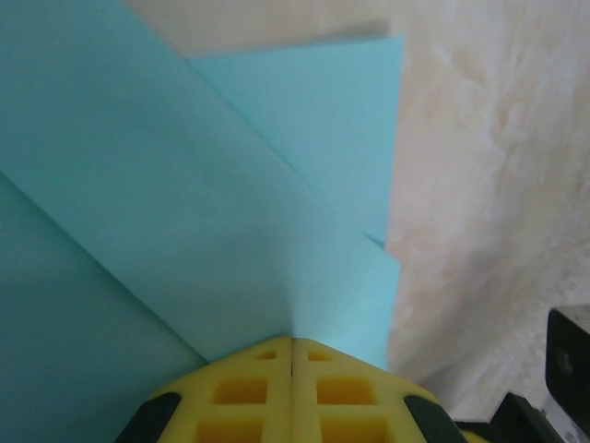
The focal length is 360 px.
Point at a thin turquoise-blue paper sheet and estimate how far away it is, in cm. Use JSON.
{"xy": [142, 161], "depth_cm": 5.5}
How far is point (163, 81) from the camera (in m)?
0.053
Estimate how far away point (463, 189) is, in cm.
12.7
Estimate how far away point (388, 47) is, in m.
0.079
